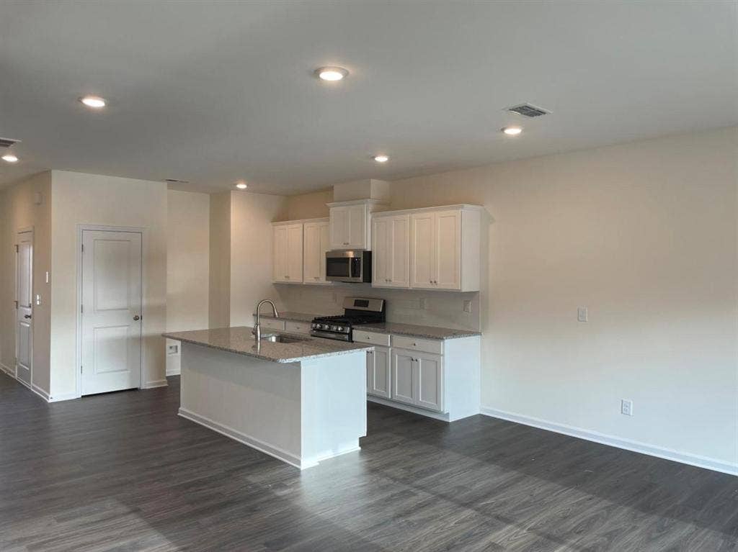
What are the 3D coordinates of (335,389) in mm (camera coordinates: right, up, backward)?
(-270, -916, -4379)

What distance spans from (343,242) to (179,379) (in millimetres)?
3036

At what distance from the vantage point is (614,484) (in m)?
3.81

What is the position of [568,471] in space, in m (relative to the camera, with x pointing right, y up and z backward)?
(1.48, -1.46, -4.04)

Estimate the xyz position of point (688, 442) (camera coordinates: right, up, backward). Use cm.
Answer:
(248, -130, -422)

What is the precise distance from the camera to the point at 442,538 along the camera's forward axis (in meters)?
3.04

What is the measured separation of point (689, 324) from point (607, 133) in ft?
5.29

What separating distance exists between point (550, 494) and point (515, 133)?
104 inches

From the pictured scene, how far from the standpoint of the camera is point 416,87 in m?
3.19

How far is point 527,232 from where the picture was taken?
17.3 feet

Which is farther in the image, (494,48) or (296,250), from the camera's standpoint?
(296,250)

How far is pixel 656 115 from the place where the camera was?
3721 millimetres

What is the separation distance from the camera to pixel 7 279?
7.66 meters

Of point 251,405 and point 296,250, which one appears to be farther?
point 296,250

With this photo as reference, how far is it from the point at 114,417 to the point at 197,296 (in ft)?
8.77

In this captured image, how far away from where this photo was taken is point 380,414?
5.69 metres

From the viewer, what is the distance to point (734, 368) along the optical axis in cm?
399

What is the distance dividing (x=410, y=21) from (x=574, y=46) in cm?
83

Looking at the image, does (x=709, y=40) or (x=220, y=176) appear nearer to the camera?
(x=709, y=40)

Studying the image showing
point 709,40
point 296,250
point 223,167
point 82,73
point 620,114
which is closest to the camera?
point 709,40

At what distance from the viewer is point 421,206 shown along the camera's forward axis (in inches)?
245

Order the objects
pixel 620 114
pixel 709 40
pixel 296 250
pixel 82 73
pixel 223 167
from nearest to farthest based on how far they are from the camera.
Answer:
pixel 709 40, pixel 82 73, pixel 620 114, pixel 223 167, pixel 296 250

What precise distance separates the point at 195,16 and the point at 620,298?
3890 mm
